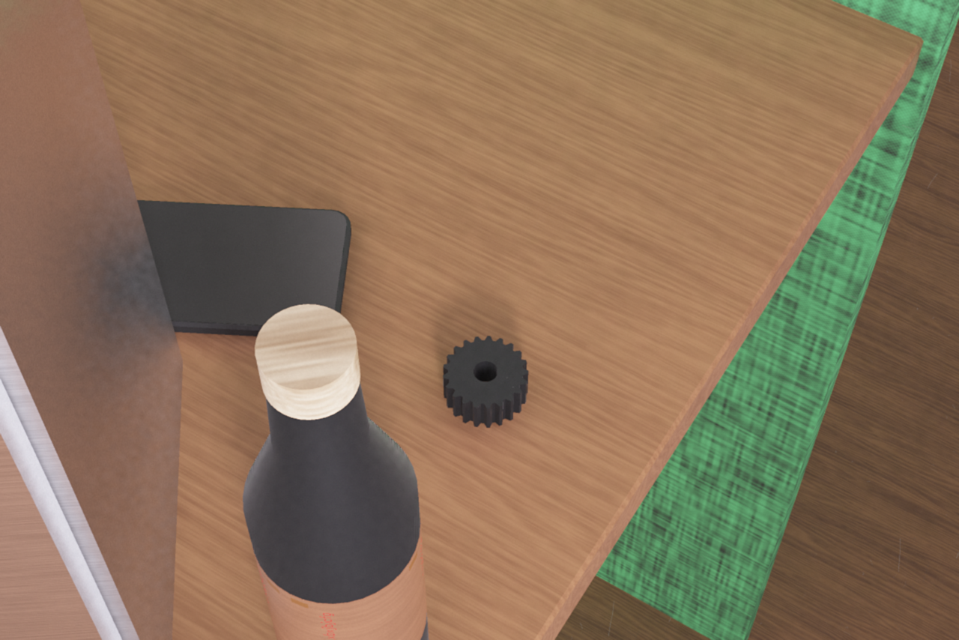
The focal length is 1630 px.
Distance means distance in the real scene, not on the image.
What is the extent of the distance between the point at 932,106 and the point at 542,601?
1398 millimetres

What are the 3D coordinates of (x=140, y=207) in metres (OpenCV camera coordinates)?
(-0.165, -0.054, 0.790)

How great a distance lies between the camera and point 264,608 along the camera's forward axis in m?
0.681

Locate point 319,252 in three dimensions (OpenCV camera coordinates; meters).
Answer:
(-0.076, -0.032, 0.775)

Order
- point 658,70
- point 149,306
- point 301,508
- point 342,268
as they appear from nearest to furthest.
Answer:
point 301,508 → point 149,306 → point 342,268 → point 658,70

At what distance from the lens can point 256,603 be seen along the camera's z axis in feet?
2.240

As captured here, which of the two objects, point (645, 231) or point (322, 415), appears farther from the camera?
point (645, 231)

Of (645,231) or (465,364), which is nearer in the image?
(465,364)

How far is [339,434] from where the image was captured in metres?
0.497

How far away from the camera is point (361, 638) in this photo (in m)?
0.586

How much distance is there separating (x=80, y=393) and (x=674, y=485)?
35.68 inches

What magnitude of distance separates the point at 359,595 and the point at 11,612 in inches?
4.54

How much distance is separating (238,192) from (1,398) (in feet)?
1.208

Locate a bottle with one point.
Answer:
[330, 493]

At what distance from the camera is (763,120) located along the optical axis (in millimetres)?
831

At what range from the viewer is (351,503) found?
52.4 cm

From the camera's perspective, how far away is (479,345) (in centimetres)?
73.4

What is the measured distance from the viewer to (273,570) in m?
0.553
